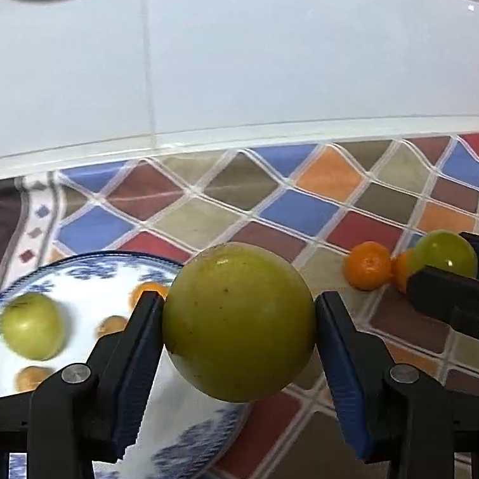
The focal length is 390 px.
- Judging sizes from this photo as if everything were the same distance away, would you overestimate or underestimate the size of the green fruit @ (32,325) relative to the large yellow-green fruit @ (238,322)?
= underestimate
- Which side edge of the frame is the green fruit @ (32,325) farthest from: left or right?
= right
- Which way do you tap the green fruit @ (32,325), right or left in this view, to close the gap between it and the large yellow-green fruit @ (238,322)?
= right
